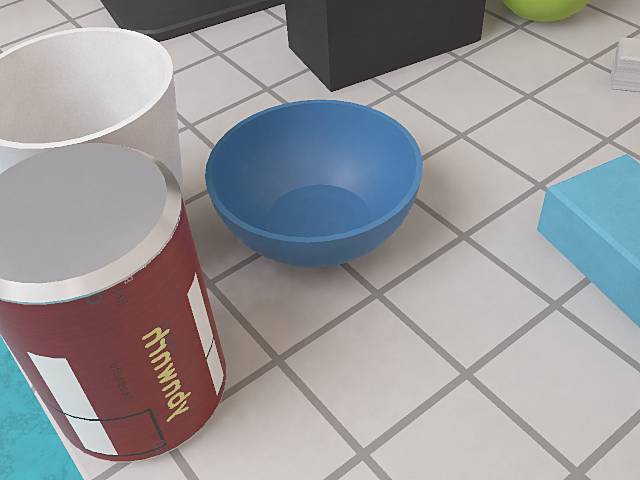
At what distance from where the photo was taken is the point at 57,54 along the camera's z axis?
1.070ft

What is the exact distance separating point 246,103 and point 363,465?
0.839ft

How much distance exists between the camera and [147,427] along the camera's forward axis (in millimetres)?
270

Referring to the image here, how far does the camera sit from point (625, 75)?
1.430 feet

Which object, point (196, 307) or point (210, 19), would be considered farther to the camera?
point (210, 19)

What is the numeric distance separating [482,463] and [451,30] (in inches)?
11.68

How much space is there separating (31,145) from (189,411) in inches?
4.64

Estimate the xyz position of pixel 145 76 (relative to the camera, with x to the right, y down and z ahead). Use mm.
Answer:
(-80, -75, 328)

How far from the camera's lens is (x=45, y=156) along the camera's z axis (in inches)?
9.95

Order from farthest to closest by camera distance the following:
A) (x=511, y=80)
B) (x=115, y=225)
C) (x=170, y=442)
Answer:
(x=511, y=80)
(x=170, y=442)
(x=115, y=225)

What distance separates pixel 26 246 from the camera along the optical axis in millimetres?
222

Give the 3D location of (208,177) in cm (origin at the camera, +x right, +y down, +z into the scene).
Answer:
(-5.3, -3.0, 34.2)

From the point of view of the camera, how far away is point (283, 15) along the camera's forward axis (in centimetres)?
53.1

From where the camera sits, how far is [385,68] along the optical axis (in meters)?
0.466

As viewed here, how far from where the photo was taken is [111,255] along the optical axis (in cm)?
21.8

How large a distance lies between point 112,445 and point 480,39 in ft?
1.177

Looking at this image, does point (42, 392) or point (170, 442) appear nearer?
point (42, 392)
